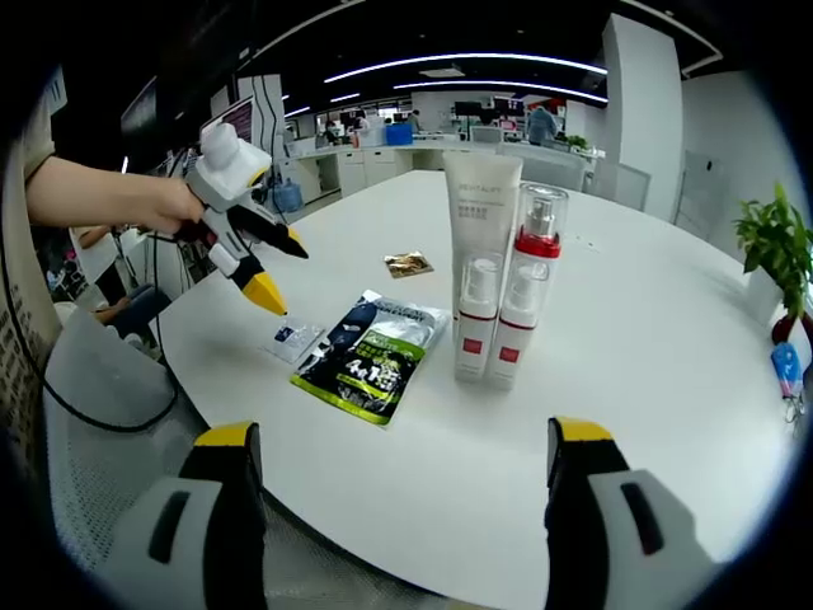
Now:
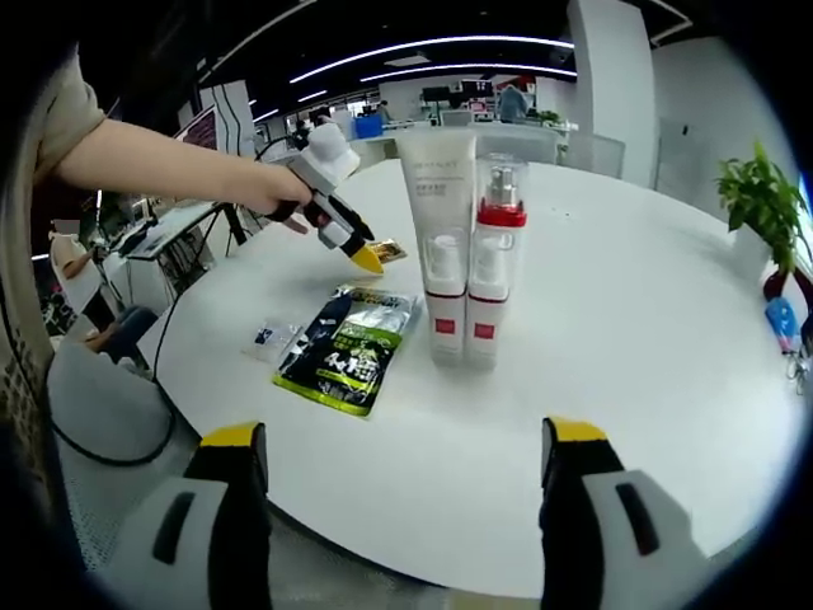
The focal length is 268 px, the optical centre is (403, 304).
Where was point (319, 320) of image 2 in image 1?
[342, 325]
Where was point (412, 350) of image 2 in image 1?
[434, 364]
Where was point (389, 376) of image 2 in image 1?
[410, 389]
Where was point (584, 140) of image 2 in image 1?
[610, 168]
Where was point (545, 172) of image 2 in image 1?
[571, 198]
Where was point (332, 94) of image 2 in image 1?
[364, 98]
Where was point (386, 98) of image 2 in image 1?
[418, 108]
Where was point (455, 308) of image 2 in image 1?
[485, 330]
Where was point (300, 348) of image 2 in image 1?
[321, 351]
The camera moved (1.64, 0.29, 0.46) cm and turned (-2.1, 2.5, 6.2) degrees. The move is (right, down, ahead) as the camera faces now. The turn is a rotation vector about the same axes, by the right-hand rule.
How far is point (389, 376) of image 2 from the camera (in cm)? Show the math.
In image 1: (410, 389)
Lens distortion: small
Corrected for the turn = (410, 389) rotated by (2.1, -2.5, -6.2) degrees = (407, 378)
Parallax in x = 407 - 389 = 18 px
Pixels from centre = 407 - 403 = 4 px
Depth = (focal length * move right - pixels from centre * move ahead) / parallax = (268 * 1.64 - 4 * 0.46) / 18 = (439.52 - 1.84) / 18 = 437.68 / 18 = 24.3 cm
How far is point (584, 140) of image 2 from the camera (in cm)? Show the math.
In image 1: (610, 168)
Lens distortion: too large to triangulate
Estimated depth: about 118.2 cm
